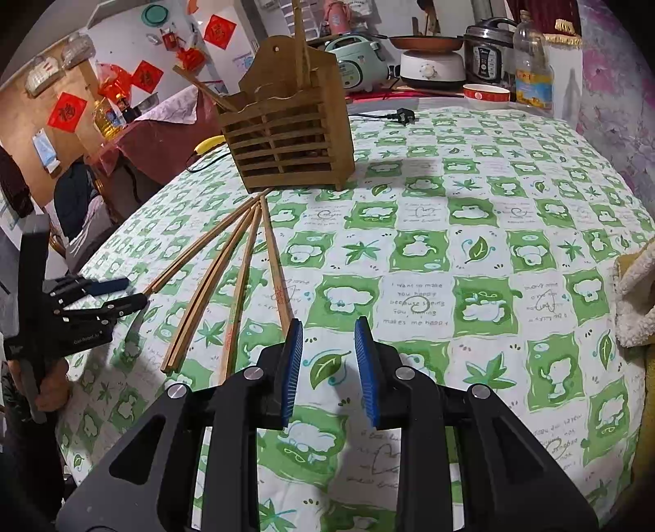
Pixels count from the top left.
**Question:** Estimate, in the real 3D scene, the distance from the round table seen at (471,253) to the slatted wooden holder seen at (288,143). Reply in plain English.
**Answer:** 216 mm

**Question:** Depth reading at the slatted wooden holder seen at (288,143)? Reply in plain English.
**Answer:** Approximately 256 mm.

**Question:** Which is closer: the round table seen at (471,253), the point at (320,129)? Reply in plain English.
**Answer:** the round table seen at (471,253)

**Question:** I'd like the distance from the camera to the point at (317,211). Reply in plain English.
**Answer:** I'd say 250 mm.

